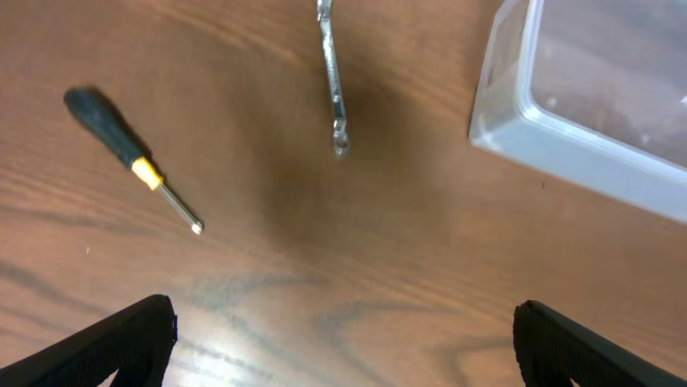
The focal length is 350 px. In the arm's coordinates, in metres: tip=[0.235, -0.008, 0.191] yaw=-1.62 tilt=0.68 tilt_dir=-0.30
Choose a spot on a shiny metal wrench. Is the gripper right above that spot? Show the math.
Shiny metal wrench: at (341, 143)
Spot straight below the gripper: (295, 281)
Gap right in the picture ≈ 0.038 m
Gap up in the picture ≈ 0.121 m
Picture right, in the arm's axes = (cos(yaw), sin(yaw)) = (cos(-1.62), sin(-1.62)) = (-0.049, -0.999)
Picture up, in the arm's axes = (-sin(yaw), cos(yaw)) = (0.999, -0.049)
Move = gap right × picture right + gap up × picture up = 0.038 × (-0.049, -0.999) + 0.121 × (0.999, -0.049) = (0.119, -0.044) m
New position = tip + move = (0.235, -0.008) + (0.119, -0.044) = (0.354, -0.052) m
Distance to move = √(0.119² + (-0.044)²) = 0.127 m
Lined up (within 0.02 m)? 0.127 ≥ 0.02, so no
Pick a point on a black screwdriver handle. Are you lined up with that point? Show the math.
Black screwdriver handle: at (93, 112)
Spot straight below the gripper: (295, 281)
Gap right in the picture ≈ -0.160 m
Gap up in the picture ≈ 0.127 m
Picture right, in the arm's axes = (cos(yaw), sin(yaw)) = (cos(-1.62), sin(-1.62)) = (-0.049, -0.999)
Picture up, in the arm's axes = (-sin(yaw), cos(yaw)) = (0.999, -0.049)
Move = gap right × picture right + gap up × picture up = -0.160 × (-0.049, -0.999) + 0.127 × (0.999, -0.049) = (0.135, 0.154) m
New position = tip + move = (0.235, -0.008) + (0.135, 0.154) = (0.370, 0.146) m
Distance to move = √(0.135² + 0.154²) = 0.205 m
Lined up (within 0.02 m)? 0.205 ≥ 0.02, so no
